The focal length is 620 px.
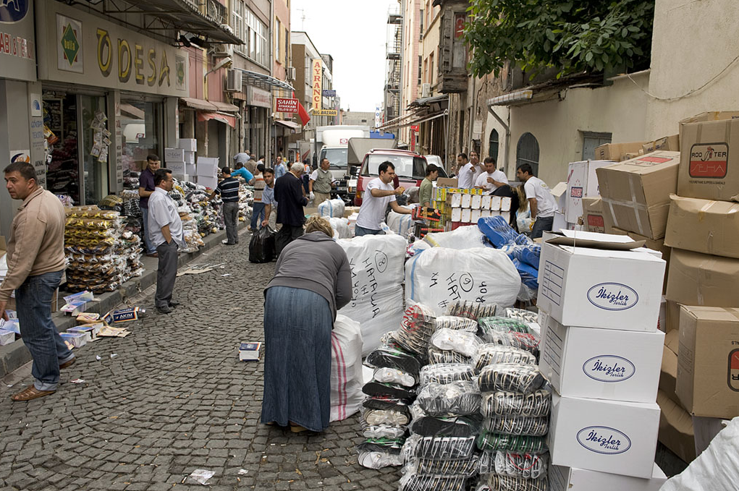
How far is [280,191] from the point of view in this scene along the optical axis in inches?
387

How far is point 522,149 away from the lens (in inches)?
602

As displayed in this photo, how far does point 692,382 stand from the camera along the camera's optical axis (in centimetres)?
317

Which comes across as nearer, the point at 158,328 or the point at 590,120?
the point at 158,328

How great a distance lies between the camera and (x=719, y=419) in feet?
10.5

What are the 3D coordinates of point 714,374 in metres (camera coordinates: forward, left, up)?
(3.13, -1.75, -0.65)

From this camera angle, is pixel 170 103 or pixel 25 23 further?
pixel 170 103

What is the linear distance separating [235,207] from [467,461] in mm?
9844

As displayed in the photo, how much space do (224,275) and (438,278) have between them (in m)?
5.32

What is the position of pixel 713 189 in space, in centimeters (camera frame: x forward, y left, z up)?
(381, -213, 34)

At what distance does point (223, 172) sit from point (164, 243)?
17.9 feet

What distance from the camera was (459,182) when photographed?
549 inches

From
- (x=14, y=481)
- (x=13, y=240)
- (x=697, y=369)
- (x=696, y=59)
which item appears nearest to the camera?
(x=697, y=369)

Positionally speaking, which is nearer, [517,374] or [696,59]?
[517,374]

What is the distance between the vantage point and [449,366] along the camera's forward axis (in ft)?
13.0

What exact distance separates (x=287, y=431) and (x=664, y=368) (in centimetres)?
265

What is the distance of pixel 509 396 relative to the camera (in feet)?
11.2

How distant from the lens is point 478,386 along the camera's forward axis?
3581mm

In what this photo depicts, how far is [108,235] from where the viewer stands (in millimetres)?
8014

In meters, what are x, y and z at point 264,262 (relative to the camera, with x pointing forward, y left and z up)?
(11.07, 1.85, -0.31)

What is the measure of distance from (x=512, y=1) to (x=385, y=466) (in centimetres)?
916

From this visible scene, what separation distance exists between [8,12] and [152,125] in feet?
23.2

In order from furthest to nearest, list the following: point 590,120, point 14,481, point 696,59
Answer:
point 590,120 > point 696,59 > point 14,481
